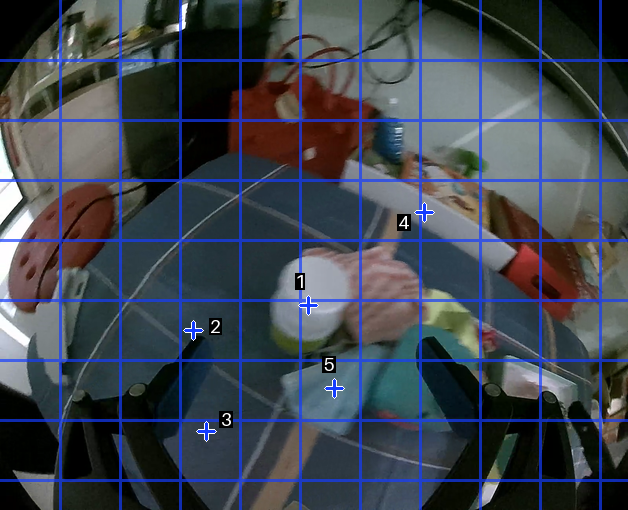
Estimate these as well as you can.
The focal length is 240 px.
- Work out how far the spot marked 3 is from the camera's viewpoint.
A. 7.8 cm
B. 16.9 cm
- B. 16.9 cm
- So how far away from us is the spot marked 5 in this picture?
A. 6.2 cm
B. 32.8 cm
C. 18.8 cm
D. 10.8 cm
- C. 18.8 cm
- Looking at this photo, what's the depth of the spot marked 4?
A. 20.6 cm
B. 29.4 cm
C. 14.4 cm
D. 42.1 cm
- D. 42.1 cm
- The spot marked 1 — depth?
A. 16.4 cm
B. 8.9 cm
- A. 16.4 cm
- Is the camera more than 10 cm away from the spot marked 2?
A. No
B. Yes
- B. Yes
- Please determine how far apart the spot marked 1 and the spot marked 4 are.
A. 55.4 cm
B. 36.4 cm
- B. 36.4 cm
